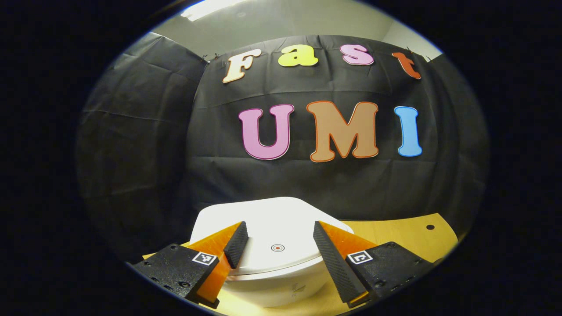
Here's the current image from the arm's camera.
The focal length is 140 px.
point 235,168 camera range:
72.0 cm.
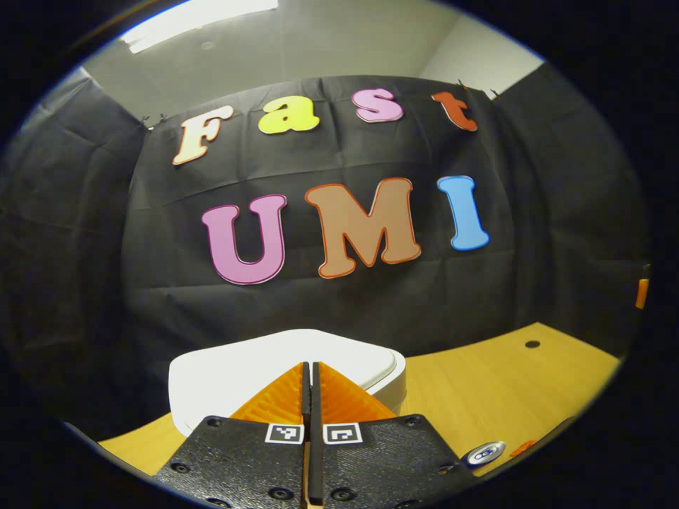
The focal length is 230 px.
point 270,124 camera range:
65.6 cm.
